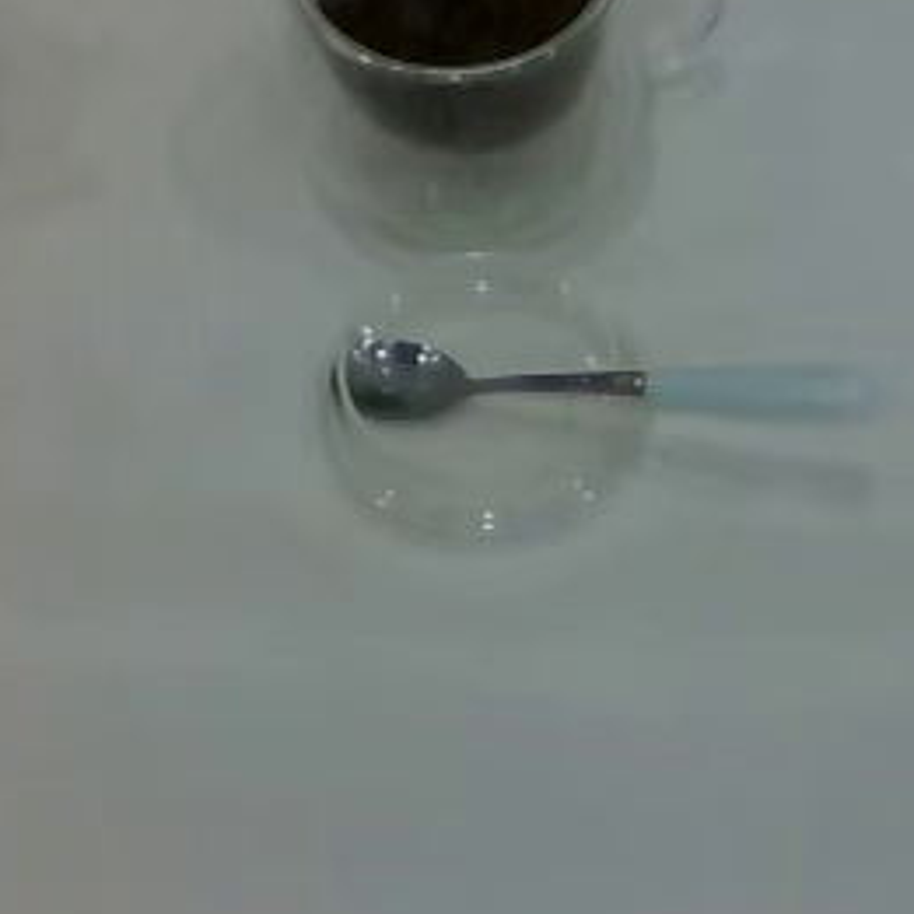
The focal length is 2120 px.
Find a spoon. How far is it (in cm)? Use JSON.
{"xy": [397, 379], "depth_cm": 56.7}
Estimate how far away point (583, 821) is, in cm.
51.1
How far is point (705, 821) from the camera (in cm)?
51.1
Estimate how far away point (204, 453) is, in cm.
56.6
